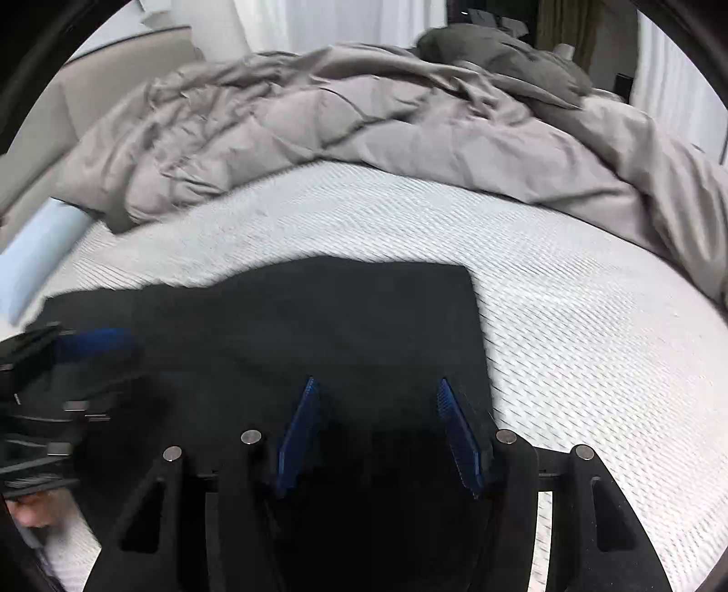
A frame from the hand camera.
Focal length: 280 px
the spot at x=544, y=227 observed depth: 27.5 centimeters
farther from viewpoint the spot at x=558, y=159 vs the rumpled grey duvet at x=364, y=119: The rumpled grey duvet at x=364, y=119
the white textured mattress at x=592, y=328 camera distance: 17.9 centimeters
